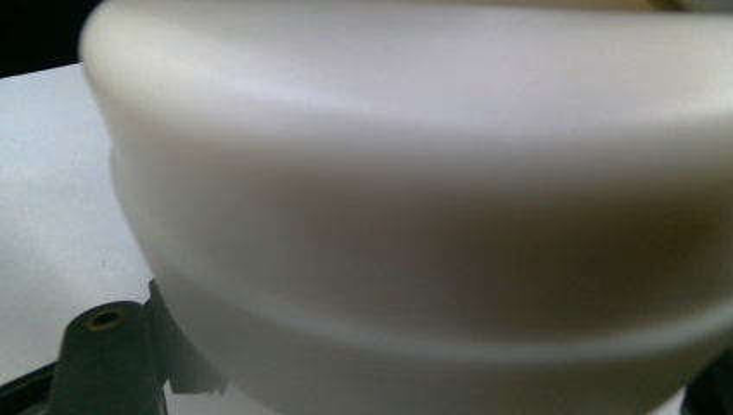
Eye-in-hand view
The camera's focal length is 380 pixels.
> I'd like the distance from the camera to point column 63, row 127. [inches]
around 10.0 in
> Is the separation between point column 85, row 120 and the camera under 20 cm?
no
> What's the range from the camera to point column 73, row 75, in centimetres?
around 32.4 cm
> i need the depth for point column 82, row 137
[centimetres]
around 24.4 cm
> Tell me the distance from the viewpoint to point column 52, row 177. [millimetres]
around 210 mm
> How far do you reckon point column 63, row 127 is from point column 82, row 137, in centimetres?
around 2.4 cm
